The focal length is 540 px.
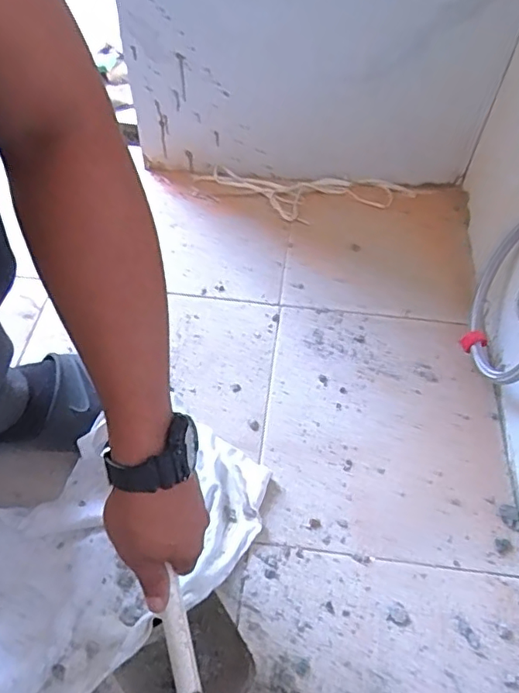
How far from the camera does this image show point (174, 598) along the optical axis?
18.25 inches

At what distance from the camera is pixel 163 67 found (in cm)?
74.7

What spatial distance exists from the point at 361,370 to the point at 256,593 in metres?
0.281

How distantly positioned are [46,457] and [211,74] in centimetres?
54.8

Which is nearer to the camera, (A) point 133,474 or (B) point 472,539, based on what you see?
(A) point 133,474

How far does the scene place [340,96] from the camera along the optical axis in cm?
80.5

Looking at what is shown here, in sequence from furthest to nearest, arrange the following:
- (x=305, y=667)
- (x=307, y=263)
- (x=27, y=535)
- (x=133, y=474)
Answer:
(x=307, y=263) > (x=27, y=535) > (x=305, y=667) > (x=133, y=474)

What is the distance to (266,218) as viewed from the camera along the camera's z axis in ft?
2.709

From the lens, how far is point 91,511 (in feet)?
1.789

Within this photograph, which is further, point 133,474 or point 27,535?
point 27,535

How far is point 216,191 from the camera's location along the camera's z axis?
2.798 ft

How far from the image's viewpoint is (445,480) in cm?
58.1

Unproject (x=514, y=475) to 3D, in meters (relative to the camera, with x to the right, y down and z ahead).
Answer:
(0.273, 0.138, 0.583)

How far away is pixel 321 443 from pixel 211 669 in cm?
24.4

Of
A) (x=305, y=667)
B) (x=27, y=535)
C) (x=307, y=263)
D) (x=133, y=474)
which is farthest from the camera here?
(x=307, y=263)

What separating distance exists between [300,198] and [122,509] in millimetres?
587

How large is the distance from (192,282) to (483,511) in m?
0.446

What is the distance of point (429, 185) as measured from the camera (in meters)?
0.868

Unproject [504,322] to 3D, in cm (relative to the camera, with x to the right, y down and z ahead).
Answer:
(28.4, -2.8, 63.1)

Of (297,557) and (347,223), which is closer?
(297,557)

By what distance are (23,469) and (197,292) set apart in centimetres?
30.3

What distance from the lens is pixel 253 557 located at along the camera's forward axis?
0.531 metres

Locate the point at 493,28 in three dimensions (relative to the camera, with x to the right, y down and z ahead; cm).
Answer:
(29.5, -40.2, 68.9)
